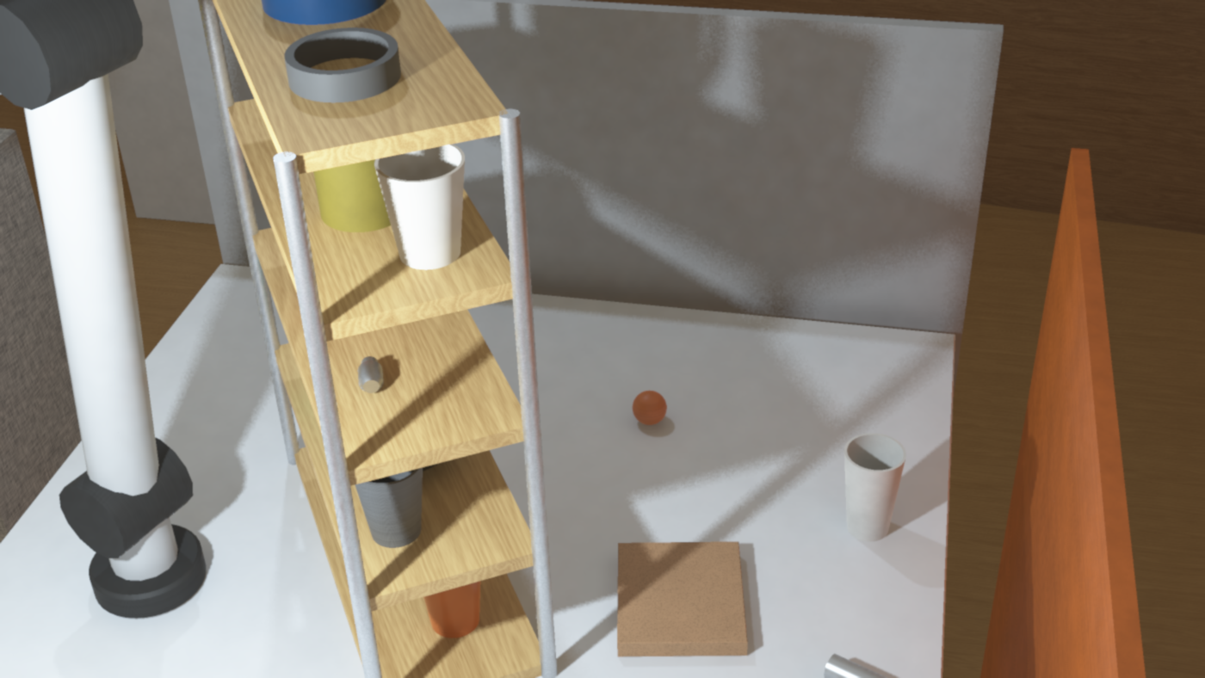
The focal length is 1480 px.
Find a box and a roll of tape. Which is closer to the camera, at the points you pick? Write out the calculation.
Box: pixel (680, 600), depth ≈ 155.9 cm
Roll of tape: pixel (343, 80), depth ≈ 116.1 cm
Depths: 116.1 < 155.9
Answer: roll of tape
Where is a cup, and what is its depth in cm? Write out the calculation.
Position in the image: (424, 204)
Edges: (389, 217), (462, 202)
Span in the image = √((462 - 389)² + (217 - 202)²) = 75 px
Real span ≈ 6.2 cm
Depth = focal length · real span / span in the image = 1480 · 6.2 / 75 = 122.3 cm
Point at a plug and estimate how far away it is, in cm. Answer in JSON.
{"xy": [370, 375], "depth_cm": 135.5}
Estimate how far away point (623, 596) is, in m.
1.57
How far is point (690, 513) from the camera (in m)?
1.70
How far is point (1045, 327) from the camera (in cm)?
189.6
